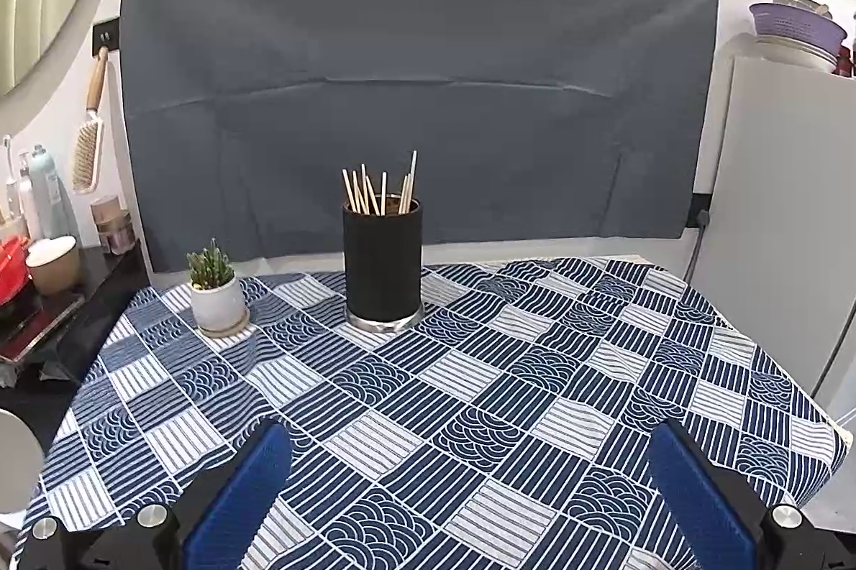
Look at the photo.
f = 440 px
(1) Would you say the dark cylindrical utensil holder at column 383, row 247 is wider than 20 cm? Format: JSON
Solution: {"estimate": false}
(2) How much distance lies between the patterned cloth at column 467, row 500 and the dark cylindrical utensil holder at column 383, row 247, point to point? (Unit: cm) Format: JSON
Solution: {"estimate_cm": 31.7}
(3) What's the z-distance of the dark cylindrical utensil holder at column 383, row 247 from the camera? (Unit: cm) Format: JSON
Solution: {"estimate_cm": 54.0}
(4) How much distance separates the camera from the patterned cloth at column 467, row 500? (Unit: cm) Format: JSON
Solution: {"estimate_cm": 36.8}
